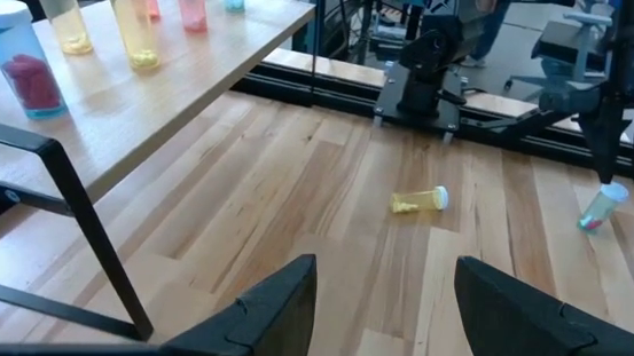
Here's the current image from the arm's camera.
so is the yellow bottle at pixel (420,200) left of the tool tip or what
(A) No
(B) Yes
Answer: A
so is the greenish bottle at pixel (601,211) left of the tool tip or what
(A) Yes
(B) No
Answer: B
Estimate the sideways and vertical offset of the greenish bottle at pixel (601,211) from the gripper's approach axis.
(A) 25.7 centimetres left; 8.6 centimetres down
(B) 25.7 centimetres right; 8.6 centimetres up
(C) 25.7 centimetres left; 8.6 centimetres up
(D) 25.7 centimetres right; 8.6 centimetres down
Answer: D
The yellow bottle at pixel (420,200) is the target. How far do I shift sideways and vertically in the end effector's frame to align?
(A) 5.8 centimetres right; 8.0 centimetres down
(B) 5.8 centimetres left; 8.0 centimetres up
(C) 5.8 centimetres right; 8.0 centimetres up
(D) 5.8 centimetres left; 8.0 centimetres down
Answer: A
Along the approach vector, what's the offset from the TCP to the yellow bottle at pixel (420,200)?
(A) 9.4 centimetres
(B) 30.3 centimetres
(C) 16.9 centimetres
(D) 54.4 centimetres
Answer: B
